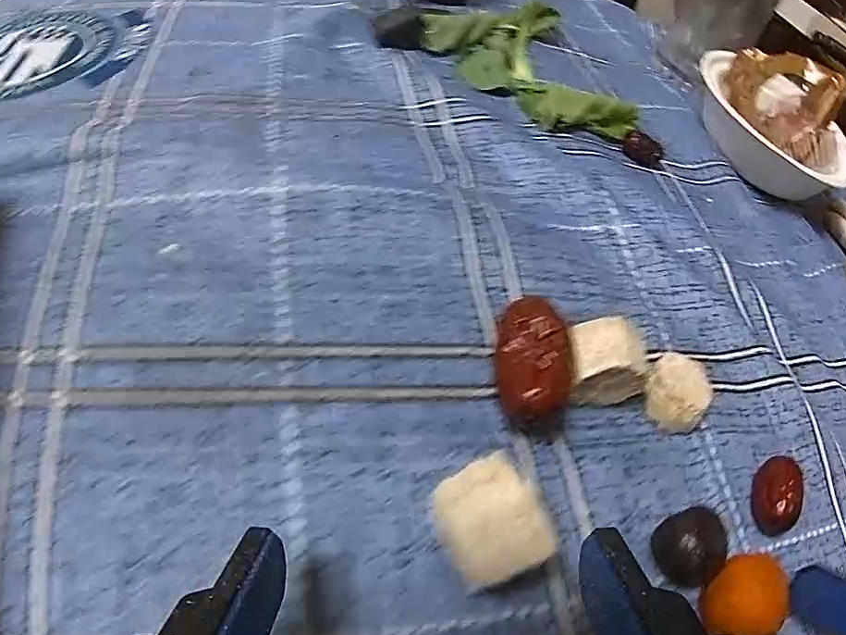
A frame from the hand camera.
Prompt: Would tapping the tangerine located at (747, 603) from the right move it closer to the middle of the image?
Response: yes

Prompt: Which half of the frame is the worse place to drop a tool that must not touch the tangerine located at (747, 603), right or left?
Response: right

